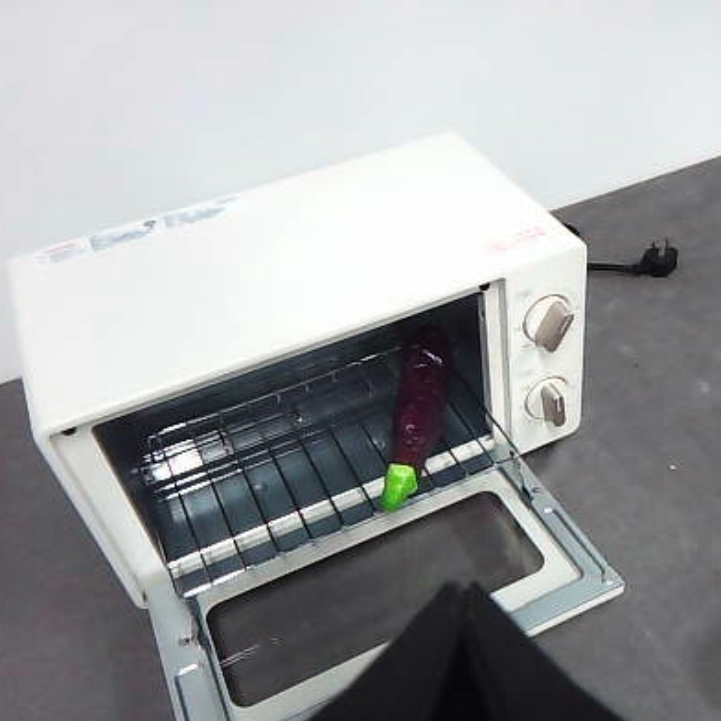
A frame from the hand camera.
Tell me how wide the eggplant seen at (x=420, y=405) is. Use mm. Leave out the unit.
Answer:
35
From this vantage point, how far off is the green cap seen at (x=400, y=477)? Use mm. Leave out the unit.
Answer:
556
